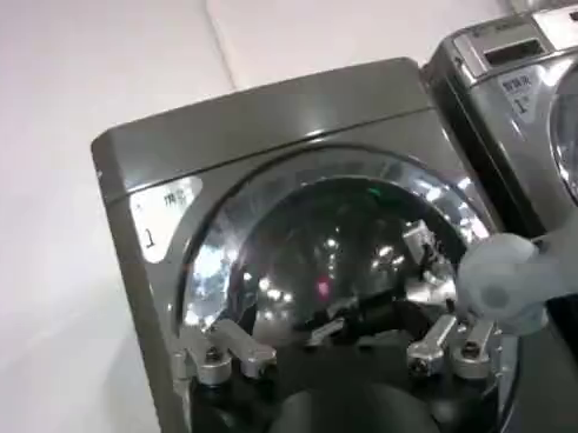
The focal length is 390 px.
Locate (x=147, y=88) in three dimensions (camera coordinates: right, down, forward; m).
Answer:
(-0.618, -0.561, 1.739)

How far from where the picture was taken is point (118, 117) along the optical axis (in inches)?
66.55

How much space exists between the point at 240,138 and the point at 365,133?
0.250m

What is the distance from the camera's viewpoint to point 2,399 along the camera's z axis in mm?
1341

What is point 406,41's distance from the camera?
1905 mm

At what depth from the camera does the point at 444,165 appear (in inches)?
30.41

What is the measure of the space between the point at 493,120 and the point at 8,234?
1673 mm

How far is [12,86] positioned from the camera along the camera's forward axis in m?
1.695

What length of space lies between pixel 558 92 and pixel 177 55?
154.0 centimetres

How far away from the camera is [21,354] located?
1.387m

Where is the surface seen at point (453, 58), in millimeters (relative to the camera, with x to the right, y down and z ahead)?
(388, -372, 888)

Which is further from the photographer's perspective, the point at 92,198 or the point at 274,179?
the point at 92,198

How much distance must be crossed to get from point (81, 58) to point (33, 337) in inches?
46.35

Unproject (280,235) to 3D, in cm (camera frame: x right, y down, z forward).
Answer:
(-1.4, 3.5, 69.7)

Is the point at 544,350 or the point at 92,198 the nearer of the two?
the point at 544,350

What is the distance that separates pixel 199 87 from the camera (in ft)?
5.781

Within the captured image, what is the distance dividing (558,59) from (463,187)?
17.60 inches

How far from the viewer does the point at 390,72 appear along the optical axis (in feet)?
2.794

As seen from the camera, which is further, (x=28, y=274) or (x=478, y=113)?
(x=28, y=274)

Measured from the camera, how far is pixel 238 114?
2.477ft

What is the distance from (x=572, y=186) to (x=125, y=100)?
166.3 cm
